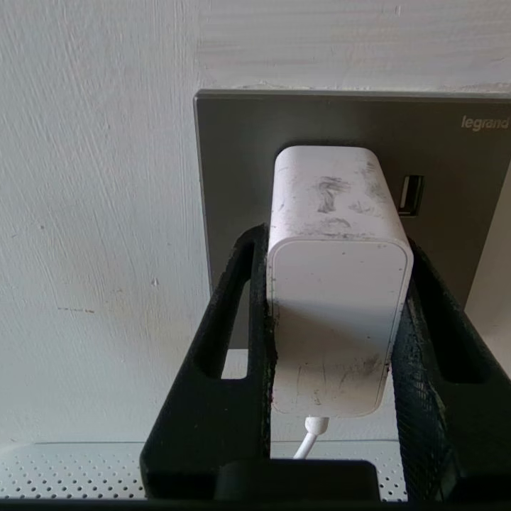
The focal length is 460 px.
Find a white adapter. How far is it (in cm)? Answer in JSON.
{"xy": [340, 257], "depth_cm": 9.5}
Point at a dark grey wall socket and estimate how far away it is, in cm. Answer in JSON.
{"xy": [438, 137], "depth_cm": 13.0}
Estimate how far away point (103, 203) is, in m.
0.147
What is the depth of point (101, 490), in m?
0.197
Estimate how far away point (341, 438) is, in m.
0.219
